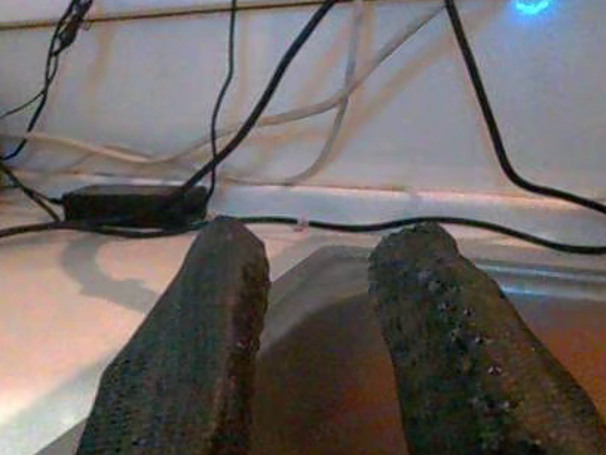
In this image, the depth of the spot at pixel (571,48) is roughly 44 cm.
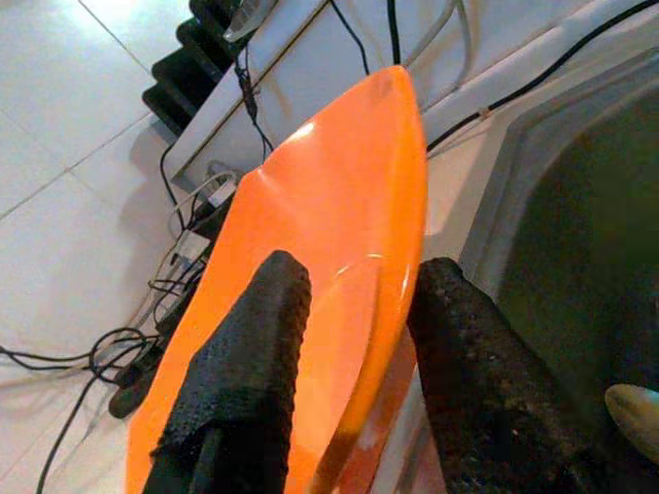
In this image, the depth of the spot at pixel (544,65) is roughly 39 cm.
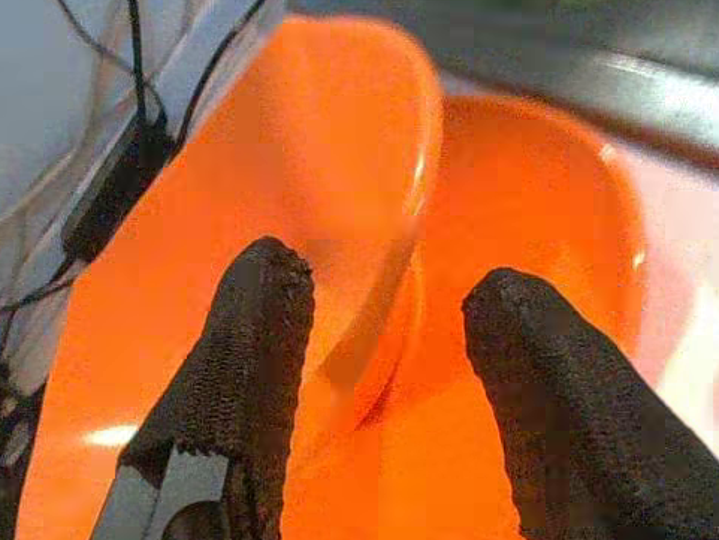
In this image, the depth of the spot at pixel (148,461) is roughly 6 cm.
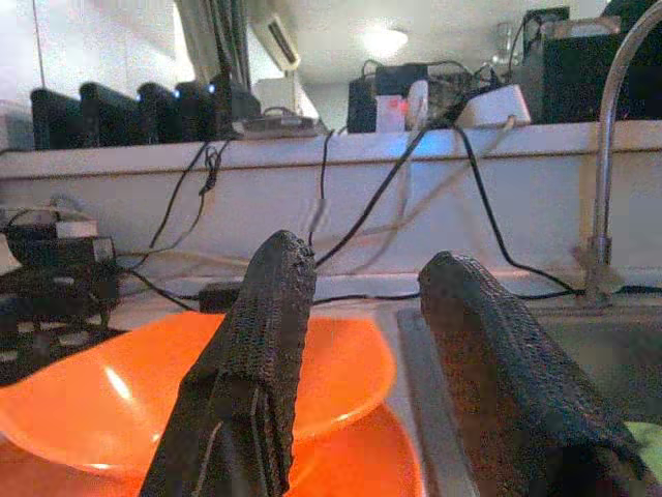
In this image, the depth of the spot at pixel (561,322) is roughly 51 cm.
